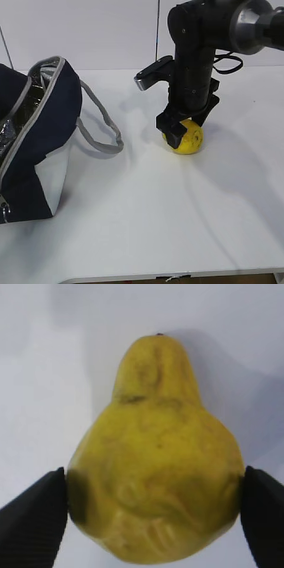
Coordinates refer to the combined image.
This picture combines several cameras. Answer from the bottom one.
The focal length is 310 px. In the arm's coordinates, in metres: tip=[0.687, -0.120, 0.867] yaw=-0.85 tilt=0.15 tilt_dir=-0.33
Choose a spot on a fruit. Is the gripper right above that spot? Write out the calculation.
Fruit: pixel (155, 468)
Where the gripper would land: (153, 489)
Gap right in the image ≈ -0.002 m
Gap up in the image ≈ 0.019 m
Image right, in the arm's axes = (cos(yaw), sin(yaw)) = (cos(-0.85), sin(-0.85)) = (0.660, -0.751)
Image up, in the arm's axes = (-sin(yaw), cos(yaw)) = (0.751, 0.660)
Move = gap right · image right + gap up · image up = -0.002 · (0.660, -0.751) + 0.019 · (0.751, 0.660) = (0.013, 0.014) m
Goal = tip + move = (0.687, -0.120) + (0.013, 0.014) = (0.700, -0.106) m
Distance to move = √(0.013² + 0.014²) = 0.019 m
Lined up (within 0.02 m)? 0.019 < 0.02, so yes
